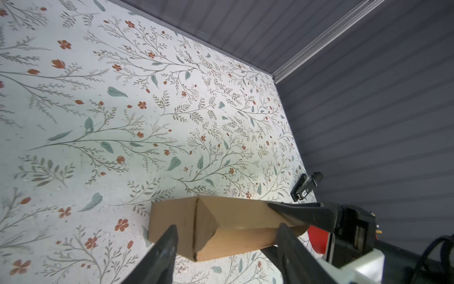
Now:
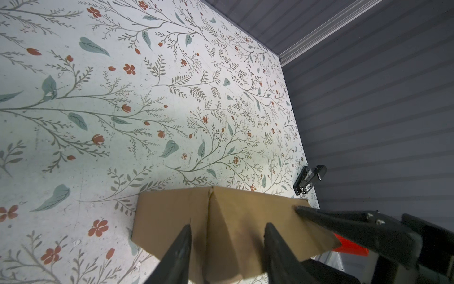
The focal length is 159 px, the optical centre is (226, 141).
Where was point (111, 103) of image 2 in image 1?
[129, 131]
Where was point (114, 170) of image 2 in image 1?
[132, 182]
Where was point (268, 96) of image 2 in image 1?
[262, 112]
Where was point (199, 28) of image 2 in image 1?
[197, 64]
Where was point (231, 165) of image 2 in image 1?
[227, 175]
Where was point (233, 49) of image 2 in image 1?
[226, 76]
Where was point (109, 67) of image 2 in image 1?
[128, 106]
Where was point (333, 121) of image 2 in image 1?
[327, 129]
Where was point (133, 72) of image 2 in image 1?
[144, 107]
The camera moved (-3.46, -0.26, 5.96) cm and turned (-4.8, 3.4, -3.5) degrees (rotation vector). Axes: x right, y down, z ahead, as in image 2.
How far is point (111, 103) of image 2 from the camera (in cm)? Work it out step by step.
Match in image 1: (129, 131)
Lens distortion: small
Without the rotation = (129, 131) rotated by (4.8, -3.4, 3.5) degrees = (116, 110)
Parallax in y = 110 - 103 = 7 px, too small to triangulate
Estimated depth ≈ 20.8 cm
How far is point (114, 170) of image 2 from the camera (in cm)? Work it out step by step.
Match in image 1: (132, 182)
Lens distortion: small
Without the rotation = (132, 182) rotated by (4.8, -3.4, 3.5) degrees = (119, 163)
Parallax in y = 163 - 170 = -7 px, too small to triangulate
Estimated depth ≈ 19.3 cm
